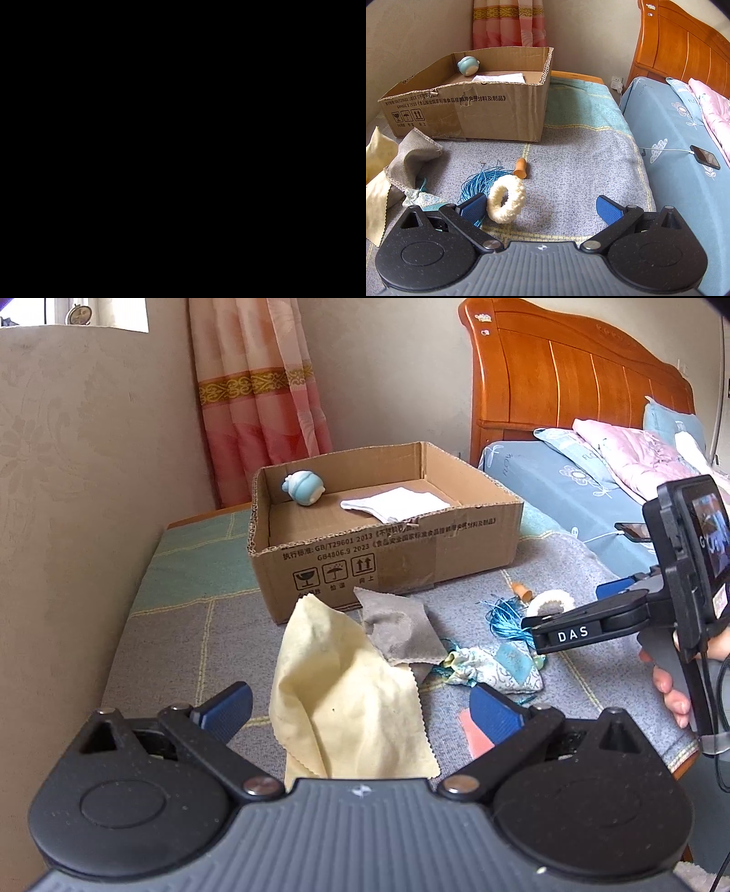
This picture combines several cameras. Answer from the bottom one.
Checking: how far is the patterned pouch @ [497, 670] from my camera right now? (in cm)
About 22.3 cm.
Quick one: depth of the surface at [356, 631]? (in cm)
About 26.1 cm.
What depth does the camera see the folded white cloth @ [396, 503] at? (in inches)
About 16.2 in.
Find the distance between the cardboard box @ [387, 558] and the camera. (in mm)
About 286 mm.
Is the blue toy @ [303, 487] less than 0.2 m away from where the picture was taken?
No.
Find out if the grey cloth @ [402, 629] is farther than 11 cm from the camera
Yes.
